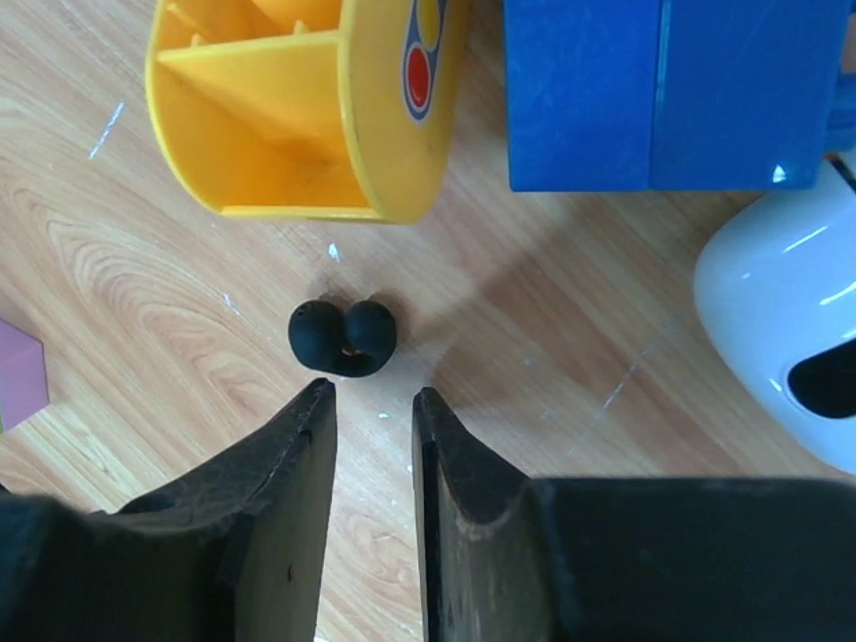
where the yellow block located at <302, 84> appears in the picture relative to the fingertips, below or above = above
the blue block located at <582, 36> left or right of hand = right
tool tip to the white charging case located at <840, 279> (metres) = 0.099
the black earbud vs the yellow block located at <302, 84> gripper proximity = black earbud
